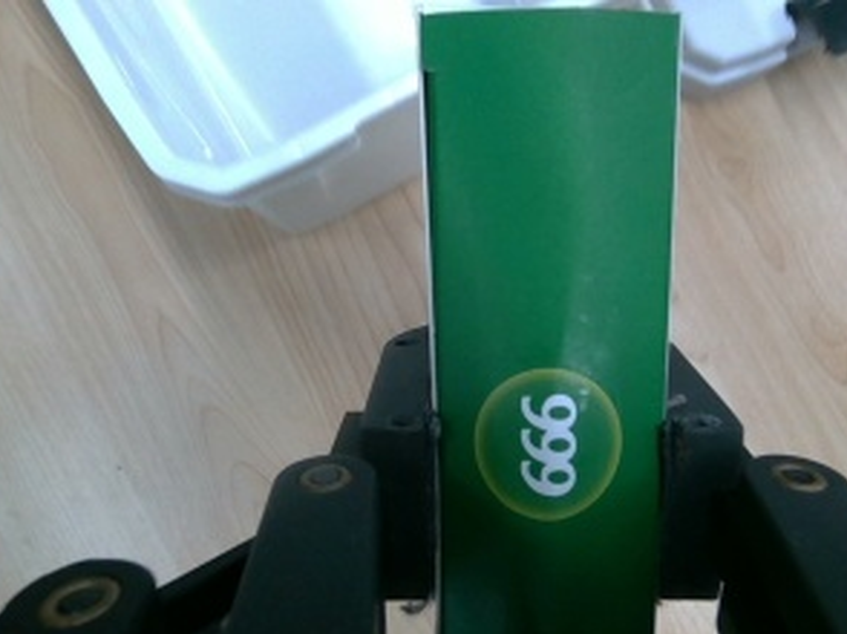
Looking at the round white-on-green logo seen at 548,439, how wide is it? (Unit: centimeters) about 1.8 cm
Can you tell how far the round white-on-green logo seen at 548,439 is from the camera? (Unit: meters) about 0.077 m
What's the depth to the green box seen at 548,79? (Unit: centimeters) about 7.1 cm
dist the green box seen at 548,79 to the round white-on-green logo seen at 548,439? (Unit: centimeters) about 4.2 cm
